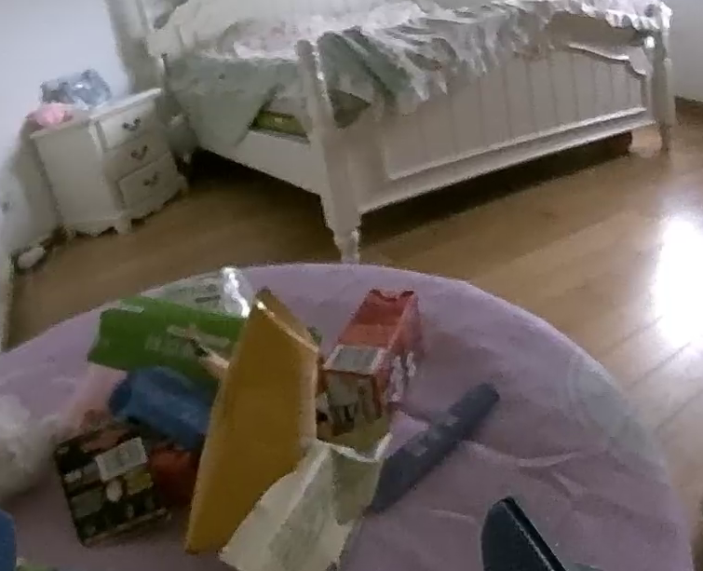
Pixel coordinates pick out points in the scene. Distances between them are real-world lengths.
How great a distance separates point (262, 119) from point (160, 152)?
896 millimetres

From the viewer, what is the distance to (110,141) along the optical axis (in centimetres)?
252.8

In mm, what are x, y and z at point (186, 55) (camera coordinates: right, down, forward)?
(-919, -1393, 3147)

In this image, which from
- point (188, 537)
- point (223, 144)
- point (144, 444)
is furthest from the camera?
point (223, 144)

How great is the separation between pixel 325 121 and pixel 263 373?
58.04 inches

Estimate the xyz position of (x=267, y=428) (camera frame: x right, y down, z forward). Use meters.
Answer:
(-0.039, 0.068, 0.264)

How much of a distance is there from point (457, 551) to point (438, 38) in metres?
1.741

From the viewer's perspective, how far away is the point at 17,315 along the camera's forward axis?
1.969 meters

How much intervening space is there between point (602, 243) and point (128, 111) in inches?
86.61

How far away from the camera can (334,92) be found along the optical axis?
5.394 feet

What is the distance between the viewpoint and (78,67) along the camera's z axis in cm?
280.0

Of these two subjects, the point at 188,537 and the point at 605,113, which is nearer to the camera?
the point at 188,537

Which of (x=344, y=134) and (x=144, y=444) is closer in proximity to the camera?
(x=144, y=444)

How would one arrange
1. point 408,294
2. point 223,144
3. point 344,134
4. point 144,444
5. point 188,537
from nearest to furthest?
1. point 188,537
2. point 144,444
3. point 408,294
4. point 344,134
5. point 223,144

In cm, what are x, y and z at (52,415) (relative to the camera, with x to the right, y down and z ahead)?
(-21.8, 9.4, 37.5)

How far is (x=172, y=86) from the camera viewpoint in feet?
10.163

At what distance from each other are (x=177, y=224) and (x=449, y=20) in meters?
1.502

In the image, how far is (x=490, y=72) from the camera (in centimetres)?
186.1

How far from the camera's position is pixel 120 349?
34.7 centimetres

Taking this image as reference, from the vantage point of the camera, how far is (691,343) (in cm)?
126.3

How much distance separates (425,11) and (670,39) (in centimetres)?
167.1

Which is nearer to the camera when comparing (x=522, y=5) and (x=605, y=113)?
(x=522, y=5)

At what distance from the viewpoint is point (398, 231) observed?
203.0 centimetres
